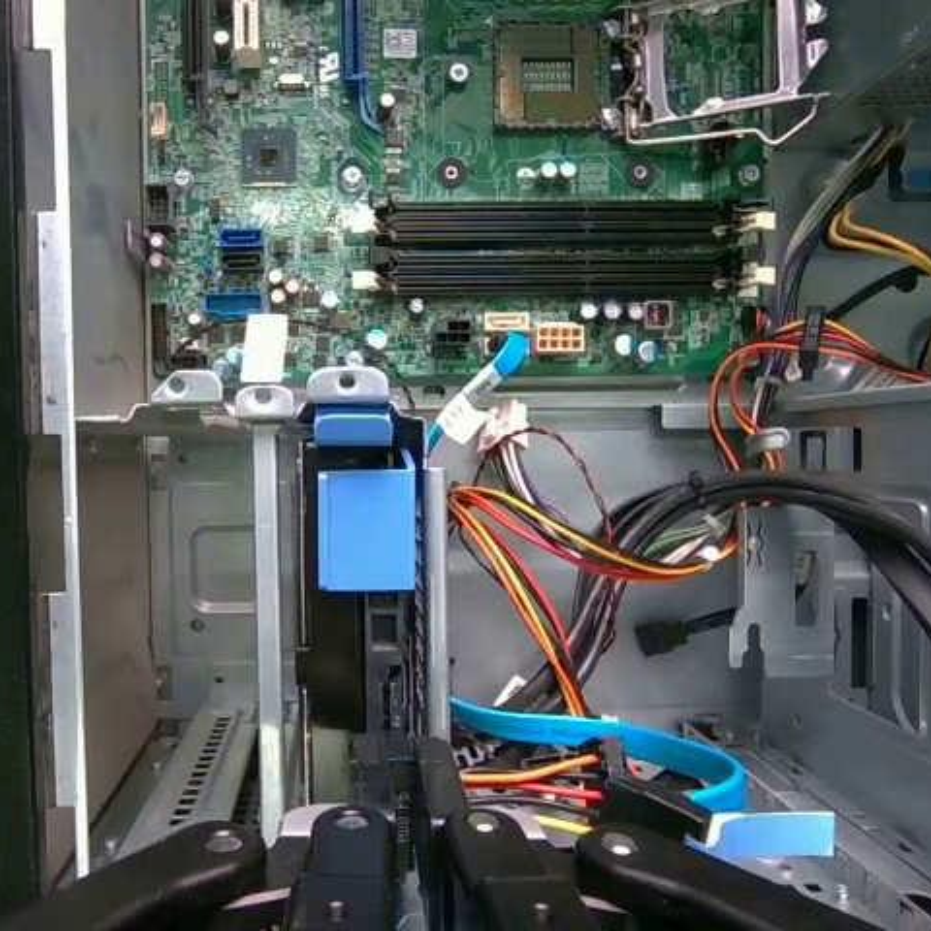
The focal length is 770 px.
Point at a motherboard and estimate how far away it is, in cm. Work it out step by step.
Pixel: (416, 179)
Opposite edges: (146, 191), (761, 191)
Apparent size = 761 − 146 = 615 px
Actual size ≈ 24.4 cm
Distance = focal length × actual size / apparent size = 770 × 24.4 / 615 = 30.5 cm
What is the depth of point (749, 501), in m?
0.262
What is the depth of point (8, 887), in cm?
15.2
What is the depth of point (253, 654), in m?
0.323
